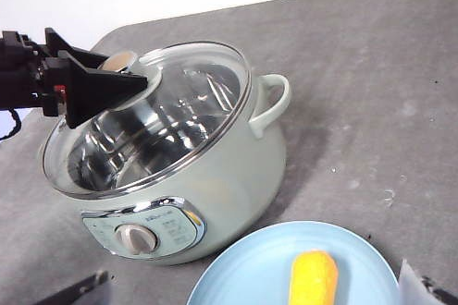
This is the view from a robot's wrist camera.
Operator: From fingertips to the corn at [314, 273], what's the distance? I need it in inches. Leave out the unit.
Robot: 9.2
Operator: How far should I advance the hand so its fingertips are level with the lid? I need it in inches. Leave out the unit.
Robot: 16.1
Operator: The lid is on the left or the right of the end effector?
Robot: left
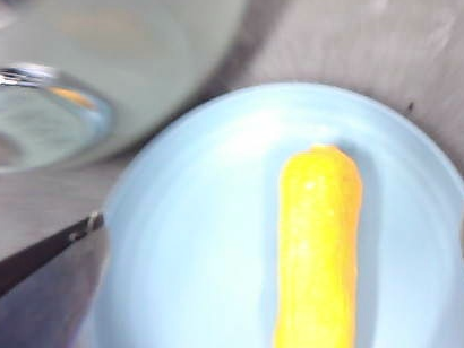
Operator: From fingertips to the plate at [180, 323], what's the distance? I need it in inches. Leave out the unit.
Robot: 6.4
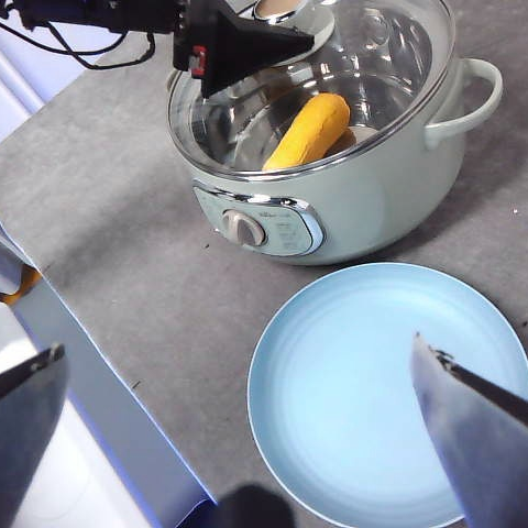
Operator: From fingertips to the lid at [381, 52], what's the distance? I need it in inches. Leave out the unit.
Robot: 15.8
